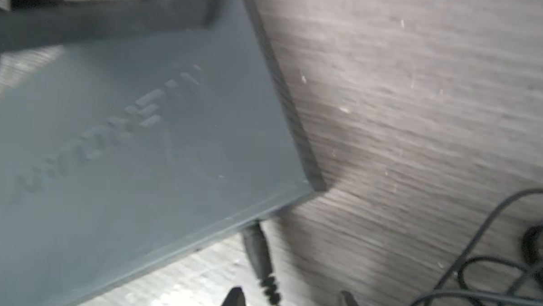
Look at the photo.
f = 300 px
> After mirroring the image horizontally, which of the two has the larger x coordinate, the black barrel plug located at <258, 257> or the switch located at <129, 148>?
the switch
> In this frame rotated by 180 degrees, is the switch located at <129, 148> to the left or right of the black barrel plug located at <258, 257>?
right
